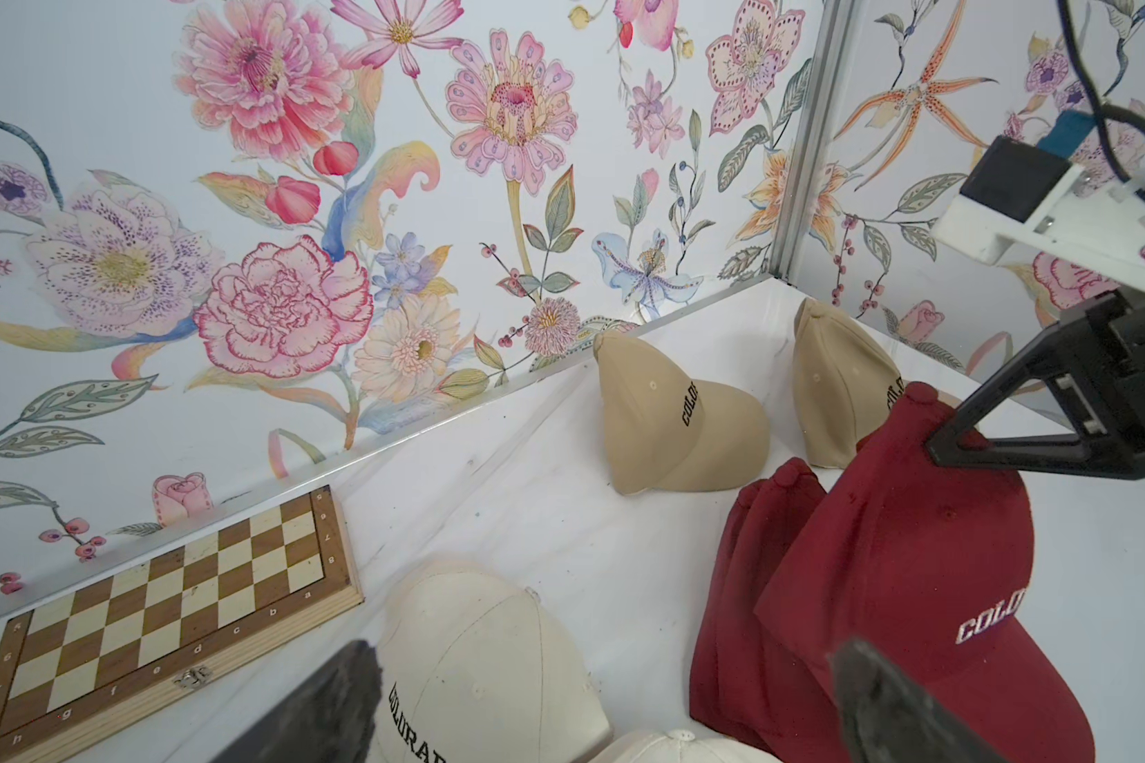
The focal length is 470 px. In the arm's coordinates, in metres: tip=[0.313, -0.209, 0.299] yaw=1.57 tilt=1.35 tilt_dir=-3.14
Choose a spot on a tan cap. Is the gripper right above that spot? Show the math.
Tan cap: pixel (686, 429)
Spot straight below the gripper: below the image
Offset right in the image ~ 0.079 m
Offset up in the image ~ 0.322 m
Image right, in the arm's axes = (cos(yaw), sin(yaw)) = (cos(1.57), sin(1.57)) = (0.001, 1.000)
Image up, in the arm's axes = (-sin(yaw), cos(yaw)) = (-1.000, 0.001)
Move = offset right * image right + offset up * image up = 0.079 * (0.001, 1.000) + 0.322 * (-1.000, 0.001) = (-0.322, 0.079) m
Goal = tip + move = (0.313, -0.209) + (-0.322, 0.079) = (-0.009, -0.130) m
Length of the move = sqrt((-0.322)**2 + 0.079**2) = 0.332 m
Lined up (within 0.02 m)? 0.332 >= 0.02, so no
